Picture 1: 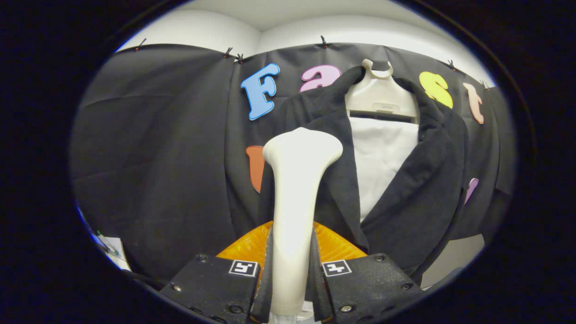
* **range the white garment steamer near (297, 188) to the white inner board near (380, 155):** 15.1cm
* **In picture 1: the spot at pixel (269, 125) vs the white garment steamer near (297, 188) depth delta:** 60.3cm
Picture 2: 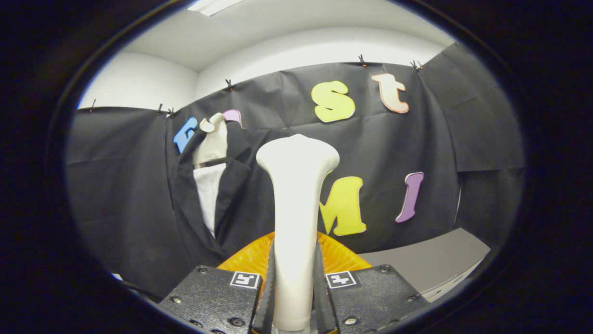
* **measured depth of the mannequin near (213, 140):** 34.0cm
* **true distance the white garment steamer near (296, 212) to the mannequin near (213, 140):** 32.5cm
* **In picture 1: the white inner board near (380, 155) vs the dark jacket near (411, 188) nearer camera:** The dark jacket
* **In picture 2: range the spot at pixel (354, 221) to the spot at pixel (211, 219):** 57.0cm
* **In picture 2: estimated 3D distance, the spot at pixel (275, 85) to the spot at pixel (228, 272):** 88.4cm
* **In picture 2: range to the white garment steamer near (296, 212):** 11.7cm
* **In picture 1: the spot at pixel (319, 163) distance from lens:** 14.1cm
